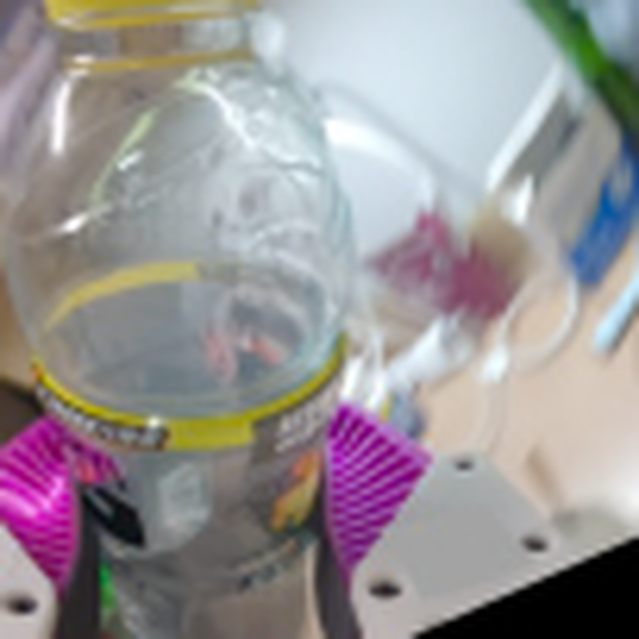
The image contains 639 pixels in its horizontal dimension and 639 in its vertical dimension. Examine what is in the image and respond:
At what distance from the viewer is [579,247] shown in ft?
1.52

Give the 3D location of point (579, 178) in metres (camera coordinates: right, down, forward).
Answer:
(0.236, -0.106, 0.436)

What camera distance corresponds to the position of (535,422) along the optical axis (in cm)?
46.6

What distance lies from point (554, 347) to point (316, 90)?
0.42 metres

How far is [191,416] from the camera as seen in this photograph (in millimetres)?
81

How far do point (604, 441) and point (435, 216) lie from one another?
0.28 metres

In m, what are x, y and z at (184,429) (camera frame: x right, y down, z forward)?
(-0.020, 0.017, 0.082)

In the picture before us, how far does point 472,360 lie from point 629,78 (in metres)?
0.33

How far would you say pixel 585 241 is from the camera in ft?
1.52

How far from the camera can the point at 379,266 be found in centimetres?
55.5

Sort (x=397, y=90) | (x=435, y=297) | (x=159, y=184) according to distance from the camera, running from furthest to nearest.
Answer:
(x=397, y=90), (x=435, y=297), (x=159, y=184)

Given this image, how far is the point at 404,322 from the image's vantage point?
2.223ft

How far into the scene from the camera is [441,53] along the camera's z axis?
613mm

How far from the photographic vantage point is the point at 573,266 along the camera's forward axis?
0.47 m

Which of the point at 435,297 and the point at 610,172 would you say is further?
the point at 435,297

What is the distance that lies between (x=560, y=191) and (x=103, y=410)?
0.45 m

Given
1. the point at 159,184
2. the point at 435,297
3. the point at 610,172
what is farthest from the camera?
the point at 435,297

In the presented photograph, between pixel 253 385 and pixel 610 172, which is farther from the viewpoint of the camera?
pixel 610 172

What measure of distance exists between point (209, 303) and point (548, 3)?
46.5 cm

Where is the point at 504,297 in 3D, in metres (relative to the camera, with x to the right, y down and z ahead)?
(0.206, -0.014, 0.585)

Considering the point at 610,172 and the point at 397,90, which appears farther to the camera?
the point at 397,90

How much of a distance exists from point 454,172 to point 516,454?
1.337ft

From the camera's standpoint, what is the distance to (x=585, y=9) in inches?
13.65
